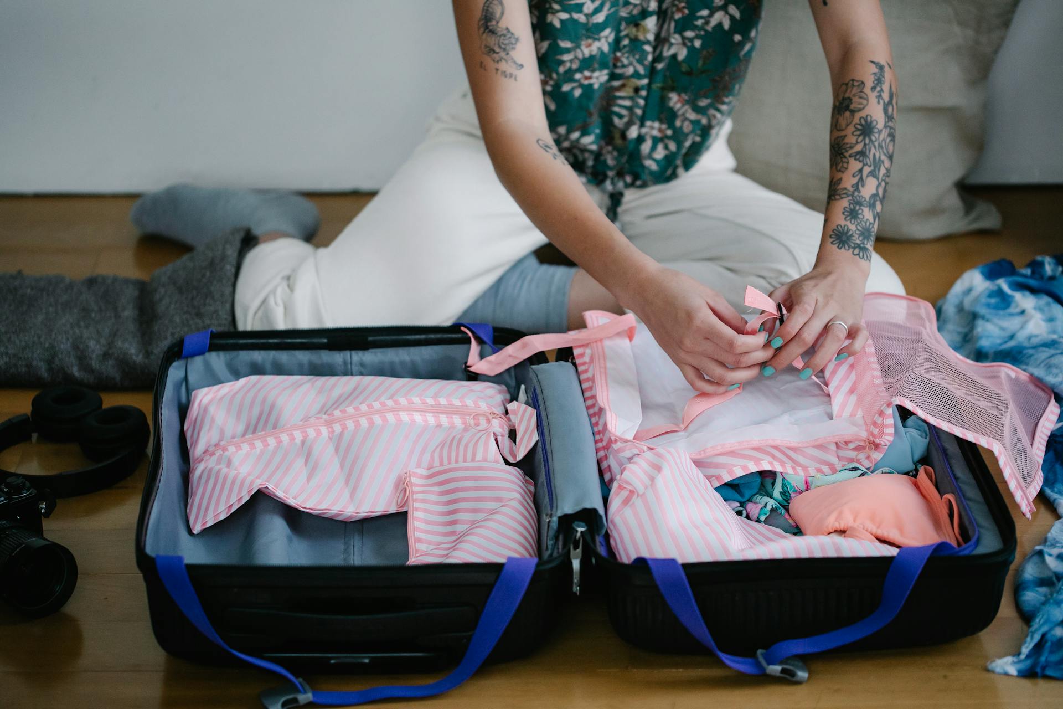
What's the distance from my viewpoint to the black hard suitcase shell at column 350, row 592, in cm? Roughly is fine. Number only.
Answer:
117
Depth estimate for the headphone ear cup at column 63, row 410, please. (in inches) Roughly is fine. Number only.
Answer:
58
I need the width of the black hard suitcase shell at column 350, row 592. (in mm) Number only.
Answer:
380
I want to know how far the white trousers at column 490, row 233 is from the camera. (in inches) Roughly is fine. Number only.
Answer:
61
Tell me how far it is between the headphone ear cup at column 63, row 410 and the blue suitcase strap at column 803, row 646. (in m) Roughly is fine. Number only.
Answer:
0.77
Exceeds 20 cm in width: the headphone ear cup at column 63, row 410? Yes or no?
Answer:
No
